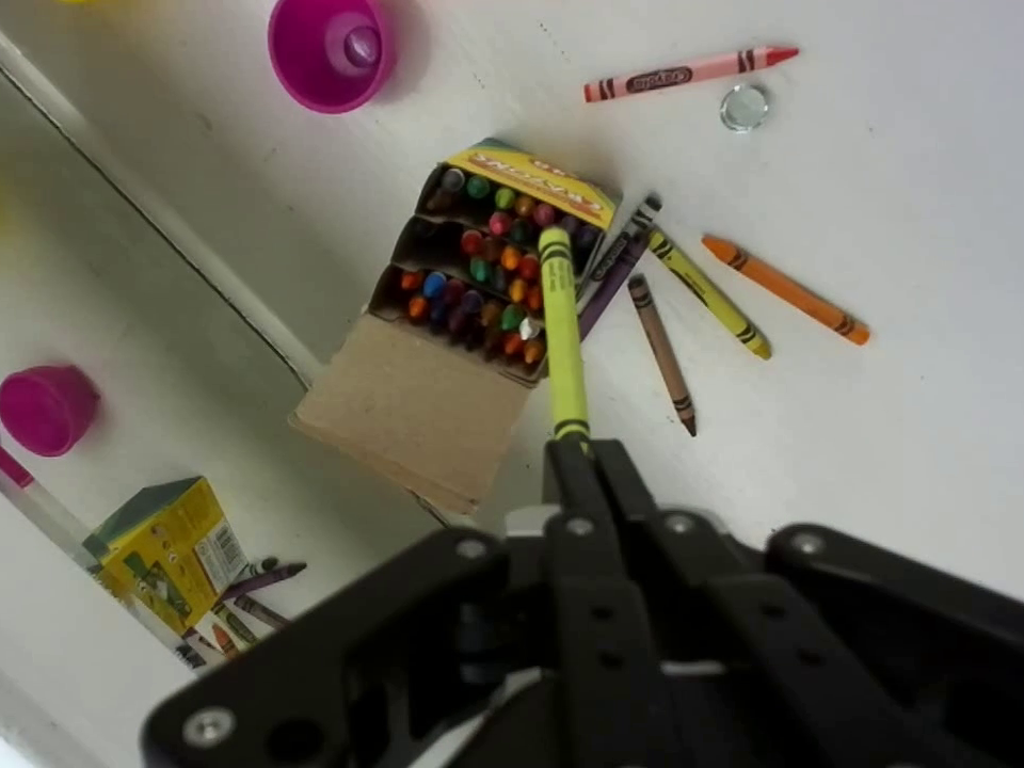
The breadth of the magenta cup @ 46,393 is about 61 mm.
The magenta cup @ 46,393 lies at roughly 490 mm from the camera.
